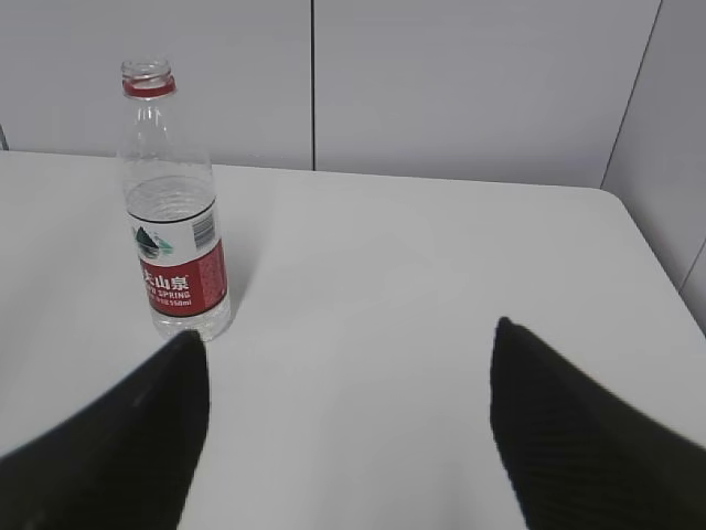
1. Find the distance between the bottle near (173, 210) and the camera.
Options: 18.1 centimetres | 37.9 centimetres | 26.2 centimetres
37.9 centimetres
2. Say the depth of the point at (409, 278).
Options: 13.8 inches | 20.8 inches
20.8 inches
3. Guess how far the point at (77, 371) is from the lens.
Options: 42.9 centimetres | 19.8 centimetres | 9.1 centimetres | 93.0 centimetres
42.9 centimetres
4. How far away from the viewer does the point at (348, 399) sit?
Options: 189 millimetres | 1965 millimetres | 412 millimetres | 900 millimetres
412 millimetres
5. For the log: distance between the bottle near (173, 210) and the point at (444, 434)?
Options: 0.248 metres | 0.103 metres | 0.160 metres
0.248 metres
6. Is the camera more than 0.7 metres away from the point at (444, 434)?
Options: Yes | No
No
